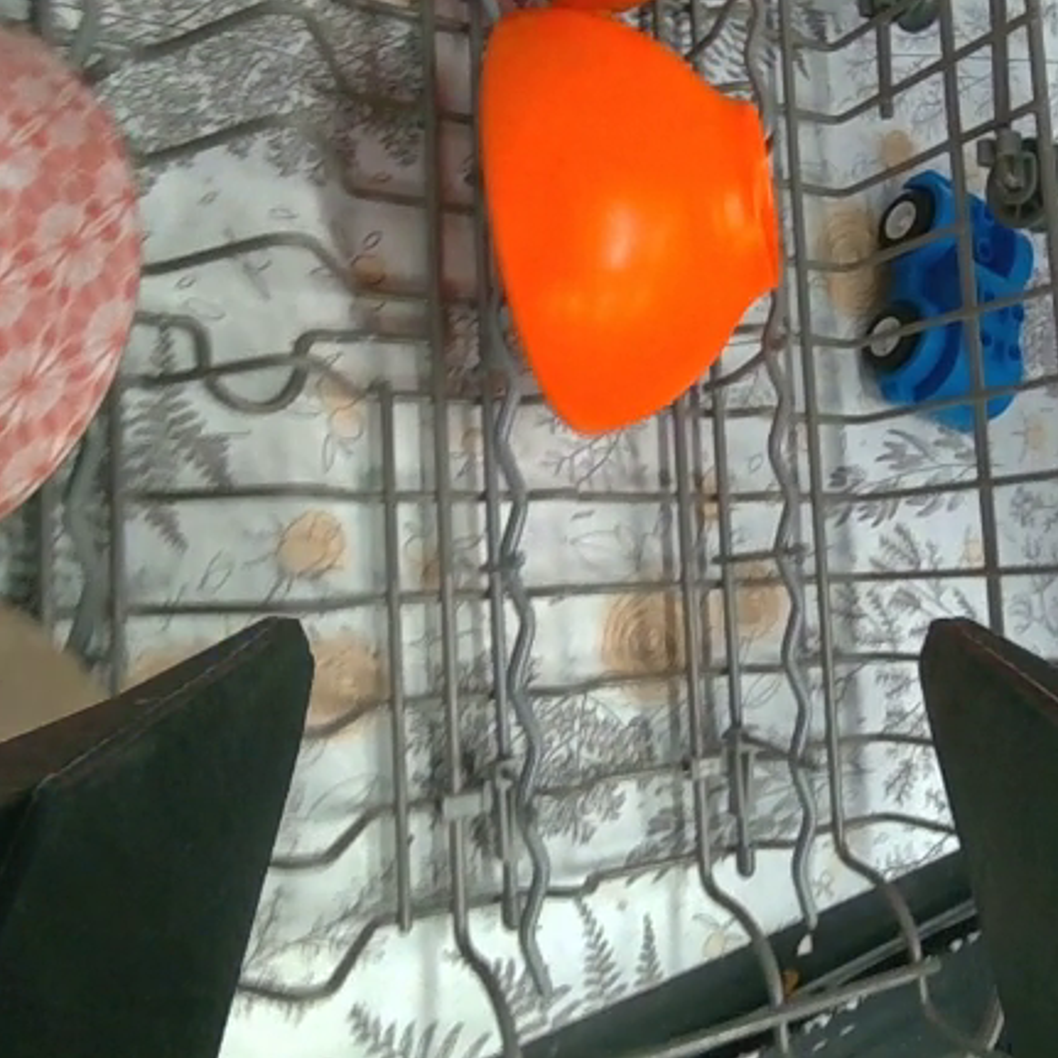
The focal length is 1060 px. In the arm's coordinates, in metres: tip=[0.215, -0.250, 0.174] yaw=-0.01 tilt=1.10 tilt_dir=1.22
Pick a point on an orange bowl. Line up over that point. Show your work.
Orange bowl: pixel (627, 153)
Spot straight below the gripper: (293, 622)
Gap right in the image ~ 0.046 m
Gap up in the image ~ 0.108 m
Image right, in the arm's axes = (cos(yaw), sin(yaw)) = (cos(-0.01), sin(-0.01)) = (1.000, -0.010)
Image up, in the arm's axes = (-sin(yaw), cos(yaw)) = (0.010, 1.000)
Move = gap right * image right + gap up * image up = 0.046 * (1.000, -0.010) + 0.108 * (0.010, 1.000) = (0.047, 0.108) m
New position = tip + move = (0.215, -0.250) + (0.047, 0.108) = (0.262, -0.142) m
Length of the move = sqrt(0.047**2 + 0.108**2) = 0.118 m
Lined up before moving (within 0.02 m)? 0.118 >= 0.02, so no
